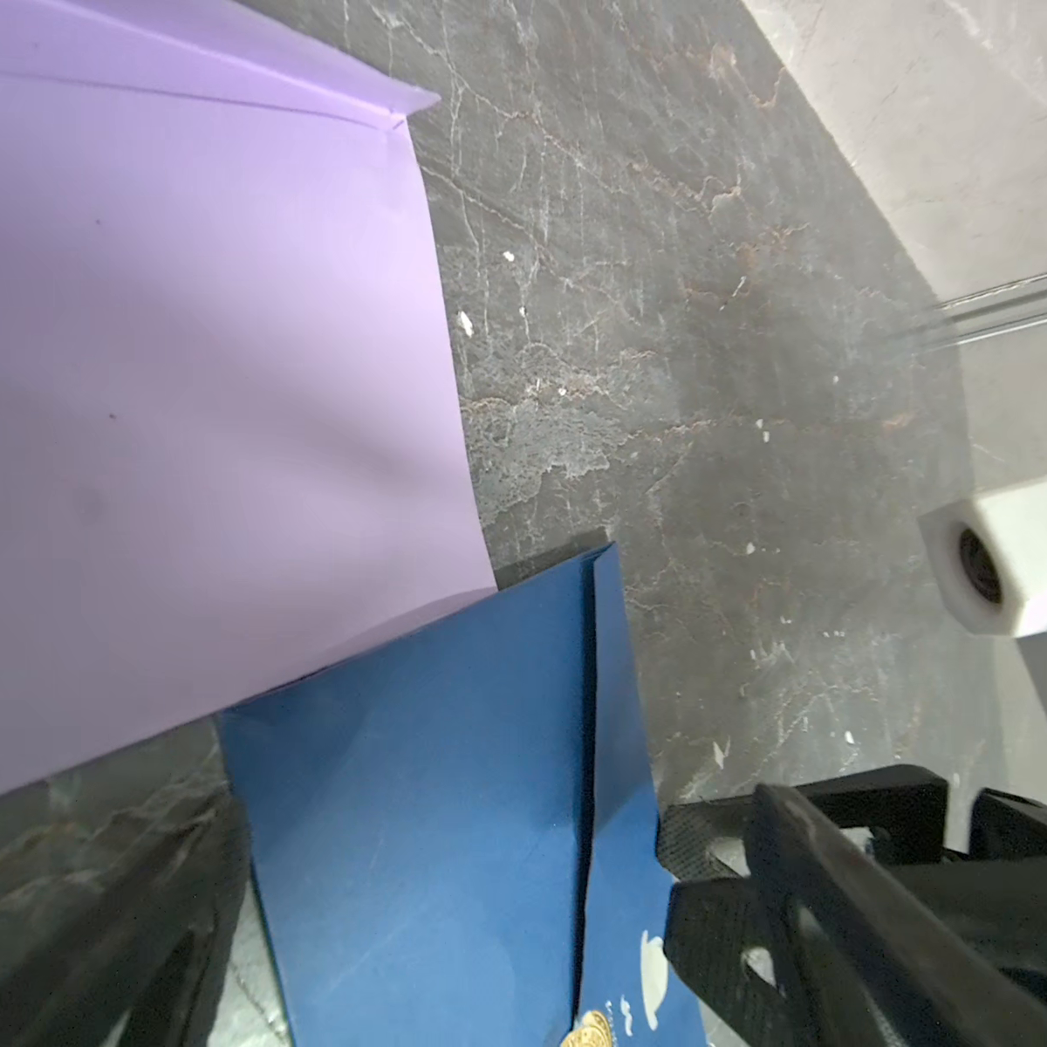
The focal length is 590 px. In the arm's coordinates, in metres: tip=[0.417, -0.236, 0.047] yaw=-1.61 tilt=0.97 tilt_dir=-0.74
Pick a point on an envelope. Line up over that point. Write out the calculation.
Envelope: pixel (444, 772)
Where the gripper would land: (394, 796)
Gap right in the image ~ 0.012 m
Gap up in the image ~ 0.002 m
Image right, in the arm's axes = (cos(yaw), sin(yaw)) = (cos(-1.61), sin(-1.61)) = (-0.039, -0.999)
Image up, in the arm's axes = (-sin(yaw), cos(yaw)) = (0.999, -0.039)
Move = gap right * image right + gap up * image up = 0.012 * (-0.039, -0.999) + 0.002 * (0.999, -0.039) = (0.002, -0.012) m
New position = tip + move = (0.417, -0.236) + (0.002, -0.012) = (0.419, -0.248) m
Length of the move = sqrt(0.002**2 + (-0.012)**2) = 0.012 m
Already lined up (within 0.02 m)? 0.012 < 0.02, so yes
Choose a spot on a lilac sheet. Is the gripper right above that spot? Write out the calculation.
Lilac sheet: pixel (66, 477)
Where the gripper would land: (394, 796)
Gap right in the image ~ -0.060 m
Gap up in the image ~ 0.051 m
Image right, in the arm's axes = (cos(yaw), sin(yaw)) = (cos(-1.61), sin(-1.61)) = (-0.039, -0.999)
Image up, in the arm's axes = (-sin(yaw), cos(yaw)) = (0.999, -0.039)
Move = gap right * image right + gap up * image up = -0.060 * (-0.039, -0.999) + 0.051 * (0.999, -0.039) = (0.053, 0.058) m
New position = tip + move = (0.417, -0.236) + (0.053, 0.058) = (0.470, -0.178) m
Length of the move = sqrt(0.053**2 + 0.058**2) = 0.079 m
Lined up (within 0.02 m)? 0.079 >= 0.02, so no
